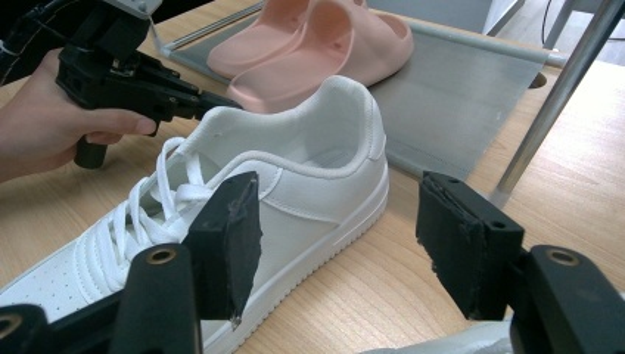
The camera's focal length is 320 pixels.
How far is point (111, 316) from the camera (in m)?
0.064
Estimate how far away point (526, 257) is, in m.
0.067
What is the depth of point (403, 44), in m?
0.372
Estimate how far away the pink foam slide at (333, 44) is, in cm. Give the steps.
Physical size: about 19.8 cm
Edges: (241, 72), (406, 23)
Size in the image = sqrt((406 - 241)^2 + (72 - 23)^2) = 172 px
Depth = focal length * physical size / size in the image = 320 * 19.8 / 172 = 36.8 cm
